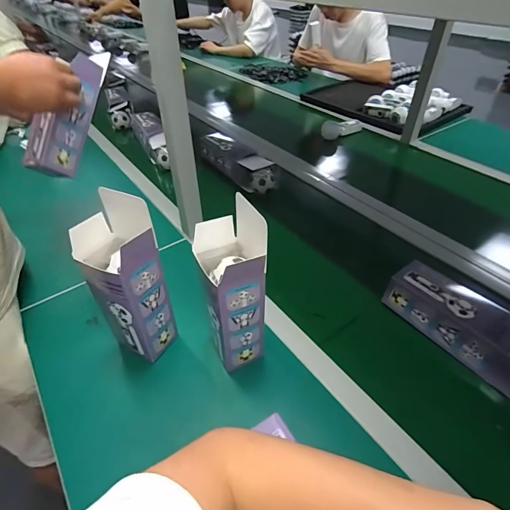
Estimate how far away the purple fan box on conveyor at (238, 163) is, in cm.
97.4
